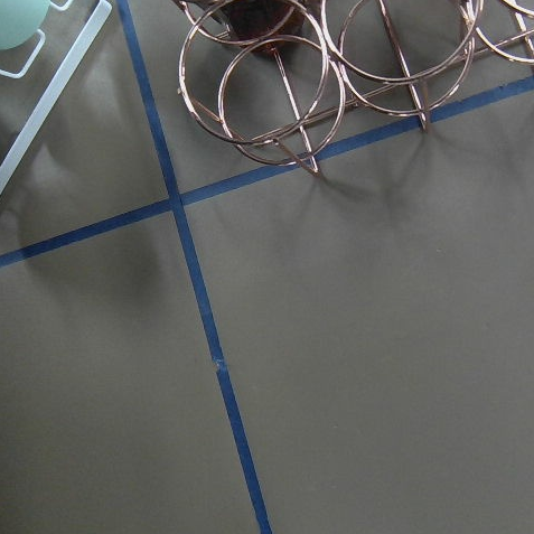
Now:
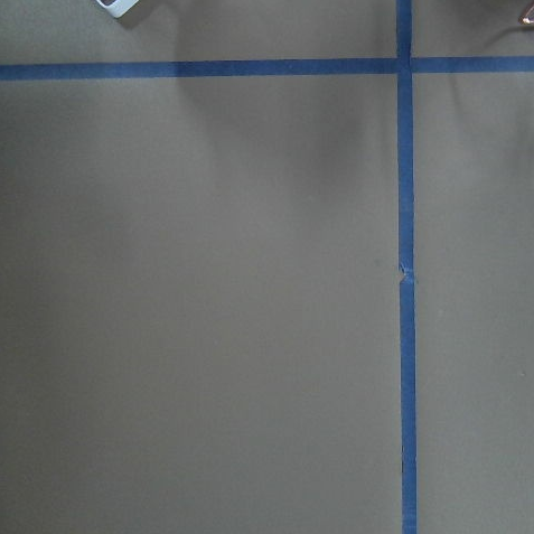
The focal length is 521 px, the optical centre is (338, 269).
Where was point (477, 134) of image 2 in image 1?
[244, 238]
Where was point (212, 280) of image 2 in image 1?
[80, 403]
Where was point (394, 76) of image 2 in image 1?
[171, 212]
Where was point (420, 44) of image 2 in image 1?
[183, 182]
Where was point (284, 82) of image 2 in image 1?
[95, 240]
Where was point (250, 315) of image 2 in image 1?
[113, 424]
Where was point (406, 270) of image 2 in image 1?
[219, 361]
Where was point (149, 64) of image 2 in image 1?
[5, 255]
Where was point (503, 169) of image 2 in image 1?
[271, 259]
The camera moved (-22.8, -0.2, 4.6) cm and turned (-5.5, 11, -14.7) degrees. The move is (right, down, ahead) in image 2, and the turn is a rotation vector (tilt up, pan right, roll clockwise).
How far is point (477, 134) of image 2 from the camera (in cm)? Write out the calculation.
Same point in image 1: (244, 238)
Lens distortion: small
Without the rotation = (244, 238) rotated by (5.5, -11, 14.7) degrees = (153, 147)
Parallax in x = 153 - 477 = -324 px
Pixels from centre = 153 - 338 = -185 px
Depth = (focal length * move right - pixels from centre * move ahead) / parallax = (521 * (-22.8) - (-185) * 4.6) / (-324) = (-11878.8 - (-851)) / (-324) = -11027.8 / (-324) = 34.0 cm
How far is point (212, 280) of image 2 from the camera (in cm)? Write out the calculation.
Same point in image 1: (80, 403)
Lens distortion: small
Without the rotation = (80, 403) rotated by (5.5, -11, 14.7) degrees = (-77, 274)
Parallax in x = -77 - 212 = -289 px
Pixels from centre = -77 - 338 = -415 px
Depth = (focal length * move right - pixels from centre * move ahead) / parallax = (521 * (-22.8) - (-415) * 4.6) / (-289) = (-11878.8 - (-1909)) / (-289) = -9969.8 / (-289) = 34.5 cm
